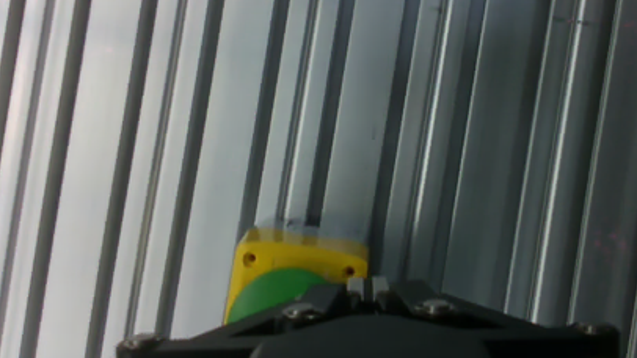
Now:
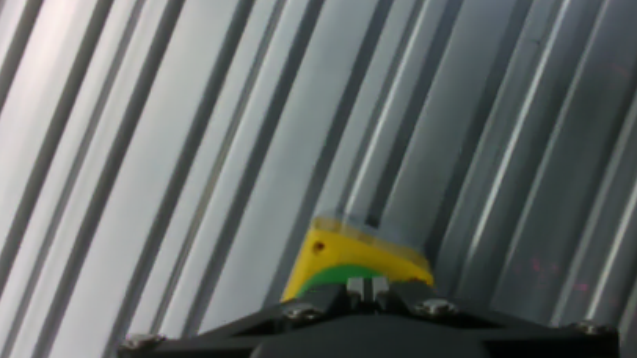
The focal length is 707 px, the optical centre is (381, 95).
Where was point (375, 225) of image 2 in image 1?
[316, 223]
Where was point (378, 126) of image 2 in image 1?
[299, 123]
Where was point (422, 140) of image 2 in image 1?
[345, 127]
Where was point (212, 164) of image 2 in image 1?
[142, 195]
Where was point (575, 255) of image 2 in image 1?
[518, 207]
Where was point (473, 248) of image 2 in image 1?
[415, 226]
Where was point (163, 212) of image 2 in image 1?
[104, 254]
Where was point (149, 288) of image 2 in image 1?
[106, 331]
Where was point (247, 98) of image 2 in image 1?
[162, 123]
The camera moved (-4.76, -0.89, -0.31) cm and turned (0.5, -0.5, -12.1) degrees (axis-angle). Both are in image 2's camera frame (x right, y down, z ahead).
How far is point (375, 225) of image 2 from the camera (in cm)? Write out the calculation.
In image 1: (316, 223)
Lens distortion: small
Without the rotation = (316, 223) rotated by (-0.5, 0.5, 12.1) degrees = (296, 213)
Shift in x = 296 - 375 = -79 px
Pixels from centre = 296 - 381 = -85 px
Depth = (focal length · move right - pixels from centre · move ahead) / shift = (707 · (-4.76) - (-85) · (-0.31)) / (-79) = (-3365.32 - 26.35) / (-79) = -3391.67 / (-79) = 42.9 cm
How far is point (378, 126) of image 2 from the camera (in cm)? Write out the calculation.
In image 1: (299, 123)
Lens distortion: small
Without the rotation = (299, 123) rotated by (-0.5, 0.5, 12.1) degrees = (300, 112)
Shift in x = 300 - 378 = -78 px
Pixels from centre = 300 - 381 = -81 px
Depth = (focal length · move right - pixels from centre · move ahead) / shift = (707 · (-4.76) - (-81) · (-0.31)) / (-78) = (-3365.32 - 25.11) / (-78) = -3390.43 / (-78) = 43.5 cm
